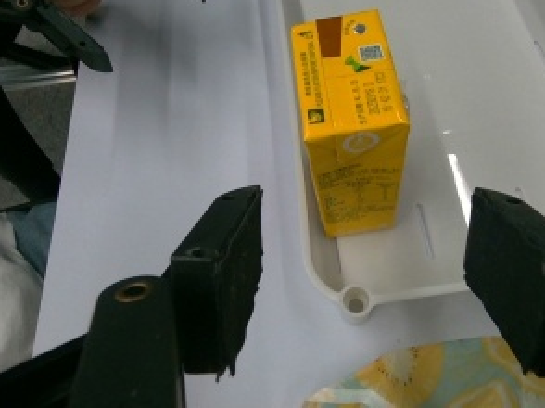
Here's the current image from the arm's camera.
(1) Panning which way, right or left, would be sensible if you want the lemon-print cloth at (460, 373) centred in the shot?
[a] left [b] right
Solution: b
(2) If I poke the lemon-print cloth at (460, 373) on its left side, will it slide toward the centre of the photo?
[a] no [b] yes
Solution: a
